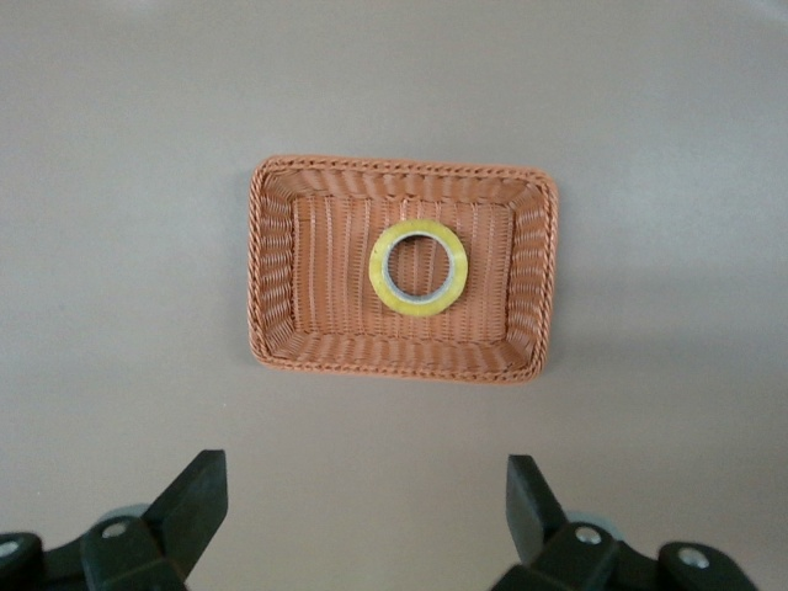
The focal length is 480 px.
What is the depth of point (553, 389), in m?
0.612
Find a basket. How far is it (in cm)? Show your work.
Position in the image: (321, 209)
Opposite edges: (249, 260), (553, 277)
Apparent span = √((553 − 249)² + (277 − 260)²) = 304 px
Physical span ≈ 34.5 cm
Depth = focal length × physical span / apparent span = 480 × 34.5 / 304 = 54.5 cm
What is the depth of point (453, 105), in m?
0.578
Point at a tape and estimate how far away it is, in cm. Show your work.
Position in the image: (409, 304)
Opposite edges: (368, 267), (467, 267)
Apparent span = 467 − 368 = 99 px
Physical span ≈ 11.5 cm
Depth = focal length × physical span / apparent span = 480 × 11.5 / 99 = 55.8 cm
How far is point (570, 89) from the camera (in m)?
0.571
